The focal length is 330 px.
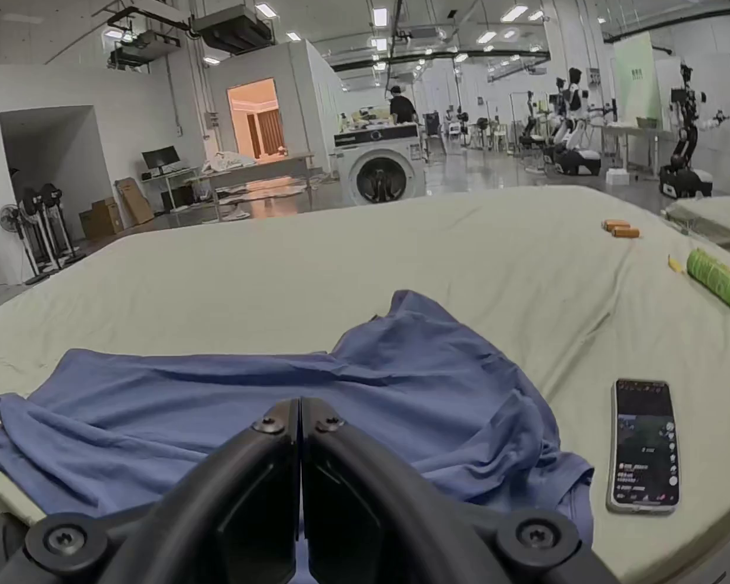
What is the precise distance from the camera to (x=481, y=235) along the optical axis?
73.6cm

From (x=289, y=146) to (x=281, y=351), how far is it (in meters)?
7.112

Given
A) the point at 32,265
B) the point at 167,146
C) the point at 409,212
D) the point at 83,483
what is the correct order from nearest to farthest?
1. the point at 83,483
2. the point at 409,212
3. the point at 32,265
4. the point at 167,146

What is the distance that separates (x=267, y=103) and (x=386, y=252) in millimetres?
7430

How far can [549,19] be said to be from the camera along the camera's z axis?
186.30 inches

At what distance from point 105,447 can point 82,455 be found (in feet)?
0.102

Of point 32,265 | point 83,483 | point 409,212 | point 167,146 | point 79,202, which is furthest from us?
point 167,146

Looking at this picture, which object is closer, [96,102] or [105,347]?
[105,347]

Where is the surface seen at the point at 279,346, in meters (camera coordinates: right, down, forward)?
(-0.116, 0.076, 0.448)

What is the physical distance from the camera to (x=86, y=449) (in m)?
0.260

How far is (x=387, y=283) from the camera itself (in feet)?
1.915

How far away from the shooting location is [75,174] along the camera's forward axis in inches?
164.10

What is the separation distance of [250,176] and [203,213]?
335.6 cm

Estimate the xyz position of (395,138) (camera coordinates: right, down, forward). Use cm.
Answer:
(23.1, -101.1, 207.8)

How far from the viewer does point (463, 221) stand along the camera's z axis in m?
0.838

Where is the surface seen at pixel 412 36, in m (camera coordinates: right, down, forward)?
(1.442, -6.154, 6.615)

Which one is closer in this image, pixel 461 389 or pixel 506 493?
pixel 506 493

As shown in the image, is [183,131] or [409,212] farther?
[183,131]

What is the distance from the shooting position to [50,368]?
1.267 feet

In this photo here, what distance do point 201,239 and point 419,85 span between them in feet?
26.536

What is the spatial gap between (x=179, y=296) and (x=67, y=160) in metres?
6.436

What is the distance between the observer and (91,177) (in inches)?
166.05

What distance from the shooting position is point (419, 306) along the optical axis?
46.7 cm
